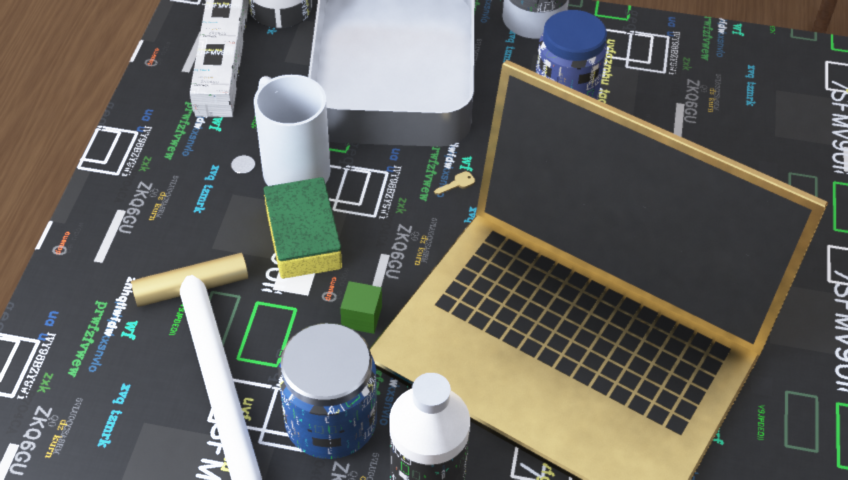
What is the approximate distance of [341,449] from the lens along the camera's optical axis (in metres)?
1.084

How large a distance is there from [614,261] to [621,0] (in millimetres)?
1410

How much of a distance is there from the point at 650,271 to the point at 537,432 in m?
0.197

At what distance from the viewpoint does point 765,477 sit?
1.097m

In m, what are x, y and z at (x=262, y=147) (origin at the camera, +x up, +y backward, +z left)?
(0.095, -1.257, 0.165)

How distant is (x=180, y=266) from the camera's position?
4.042ft

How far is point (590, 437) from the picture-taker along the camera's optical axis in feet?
3.628

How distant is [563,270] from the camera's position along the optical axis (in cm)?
122.1

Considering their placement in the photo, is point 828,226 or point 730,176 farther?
point 828,226

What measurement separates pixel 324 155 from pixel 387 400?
0.279 metres

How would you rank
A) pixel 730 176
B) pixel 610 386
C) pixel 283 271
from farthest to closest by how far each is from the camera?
pixel 283 271 → pixel 610 386 → pixel 730 176

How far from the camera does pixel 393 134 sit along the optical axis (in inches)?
52.27

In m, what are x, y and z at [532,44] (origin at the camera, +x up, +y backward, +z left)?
(0.230, -1.445, -0.127)

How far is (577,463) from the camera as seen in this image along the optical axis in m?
1.089

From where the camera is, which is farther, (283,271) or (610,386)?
(283,271)

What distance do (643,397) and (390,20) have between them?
57.6 centimetres

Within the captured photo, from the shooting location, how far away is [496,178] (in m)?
1.220
